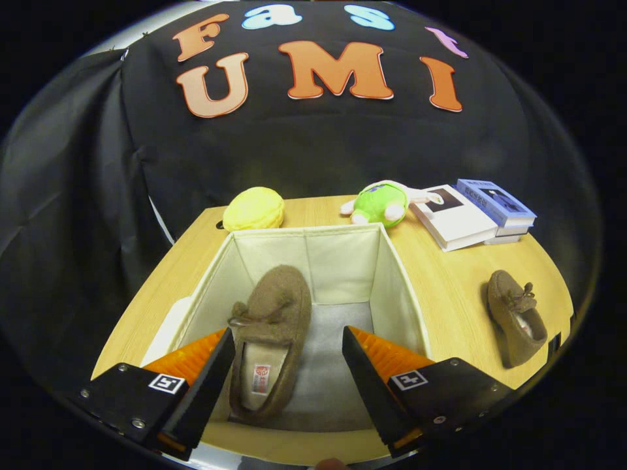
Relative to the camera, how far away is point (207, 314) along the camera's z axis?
7.33 inches

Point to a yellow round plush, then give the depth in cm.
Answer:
(254, 209), 50.5 cm

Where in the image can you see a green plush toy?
(383,203)

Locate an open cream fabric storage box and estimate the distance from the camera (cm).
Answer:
(347,258), 27.8 cm

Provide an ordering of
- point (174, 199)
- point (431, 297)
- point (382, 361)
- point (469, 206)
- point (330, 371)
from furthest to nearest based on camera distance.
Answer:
point (174, 199), point (469, 206), point (431, 297), point (330, 371), point (382, 361)

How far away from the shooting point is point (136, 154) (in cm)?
64.9

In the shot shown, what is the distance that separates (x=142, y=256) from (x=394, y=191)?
1000 millimetres

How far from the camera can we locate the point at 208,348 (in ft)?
0.34

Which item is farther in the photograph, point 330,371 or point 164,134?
point 164,134

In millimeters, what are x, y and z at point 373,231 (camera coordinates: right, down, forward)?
(73, -5, 254)

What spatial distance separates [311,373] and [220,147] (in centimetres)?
84.2

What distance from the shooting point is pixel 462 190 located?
55.5 cm

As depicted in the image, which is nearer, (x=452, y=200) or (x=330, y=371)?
(x=330, y=371)

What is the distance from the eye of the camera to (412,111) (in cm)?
58.6

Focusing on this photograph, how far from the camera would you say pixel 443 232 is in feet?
1.46

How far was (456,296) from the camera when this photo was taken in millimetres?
326

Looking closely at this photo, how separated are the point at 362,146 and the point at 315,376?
0.76 m

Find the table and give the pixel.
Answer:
(452, 280)

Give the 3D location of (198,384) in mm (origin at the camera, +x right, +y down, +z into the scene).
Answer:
(-49, 77, 62)

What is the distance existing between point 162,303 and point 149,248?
0.57 m

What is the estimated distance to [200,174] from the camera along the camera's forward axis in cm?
76.9
